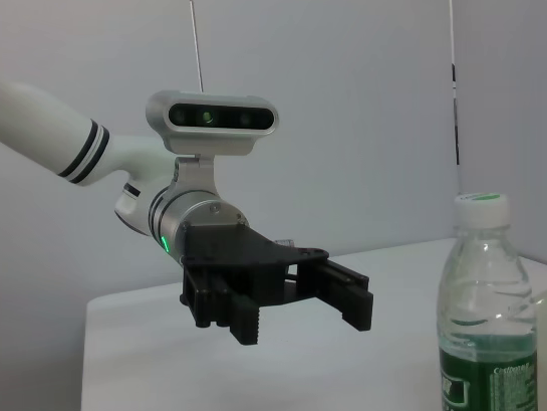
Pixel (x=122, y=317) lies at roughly 78cm from the camera.
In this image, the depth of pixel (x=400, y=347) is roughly 61cm.
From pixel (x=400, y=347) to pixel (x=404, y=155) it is 44cm.
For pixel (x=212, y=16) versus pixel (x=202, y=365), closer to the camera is pixel (x=202, y=365).
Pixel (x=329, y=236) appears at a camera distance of 99cm.
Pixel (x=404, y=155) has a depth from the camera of 98cm.
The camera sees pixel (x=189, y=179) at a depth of 51cm.
